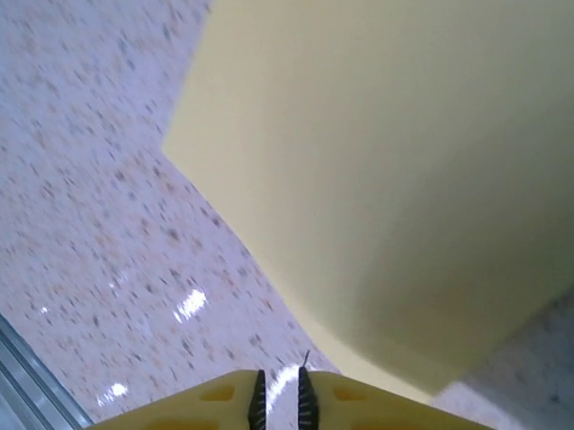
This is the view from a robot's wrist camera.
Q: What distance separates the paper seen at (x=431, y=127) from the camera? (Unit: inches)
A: 3.5
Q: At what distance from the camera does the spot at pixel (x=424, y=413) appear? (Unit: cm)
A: 7.1
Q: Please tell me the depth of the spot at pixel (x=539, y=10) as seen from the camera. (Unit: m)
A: 0.074
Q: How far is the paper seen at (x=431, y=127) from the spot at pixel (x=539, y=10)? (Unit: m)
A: 0.025
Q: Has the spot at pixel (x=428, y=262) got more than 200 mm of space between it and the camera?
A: nope
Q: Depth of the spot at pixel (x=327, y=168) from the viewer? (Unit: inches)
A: 4.2
